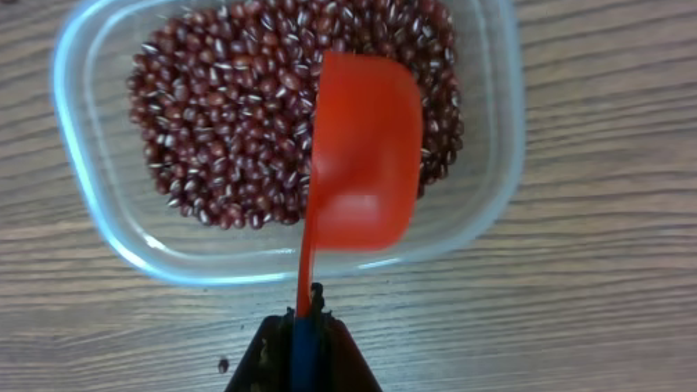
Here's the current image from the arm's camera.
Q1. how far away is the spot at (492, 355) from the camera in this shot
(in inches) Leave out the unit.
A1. 10.6

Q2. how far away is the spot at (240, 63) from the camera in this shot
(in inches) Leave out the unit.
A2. 6.8

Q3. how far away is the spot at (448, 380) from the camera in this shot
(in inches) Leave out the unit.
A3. 10.8

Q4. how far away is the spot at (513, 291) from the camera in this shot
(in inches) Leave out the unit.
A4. 10.1

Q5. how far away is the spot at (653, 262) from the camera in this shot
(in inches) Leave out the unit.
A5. 9.8

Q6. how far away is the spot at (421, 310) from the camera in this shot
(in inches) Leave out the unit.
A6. 10.2

